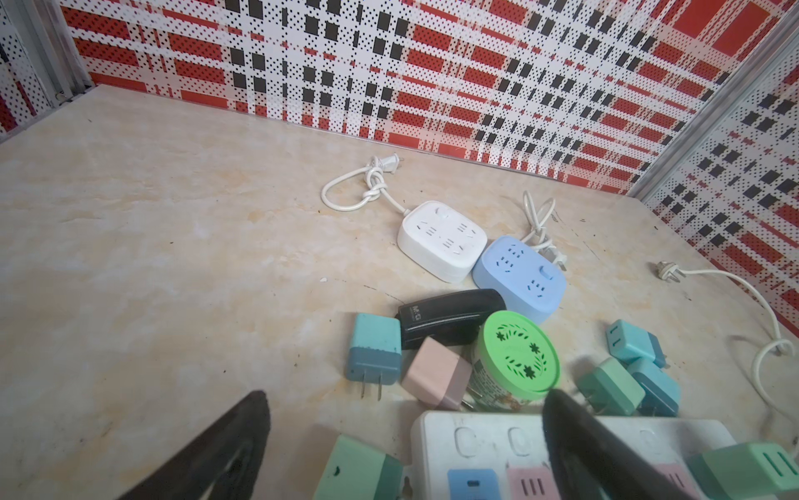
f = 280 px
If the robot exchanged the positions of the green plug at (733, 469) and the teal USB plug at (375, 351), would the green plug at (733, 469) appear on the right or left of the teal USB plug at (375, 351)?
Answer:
Left
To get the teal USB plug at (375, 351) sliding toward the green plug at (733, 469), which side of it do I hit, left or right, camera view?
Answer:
Left
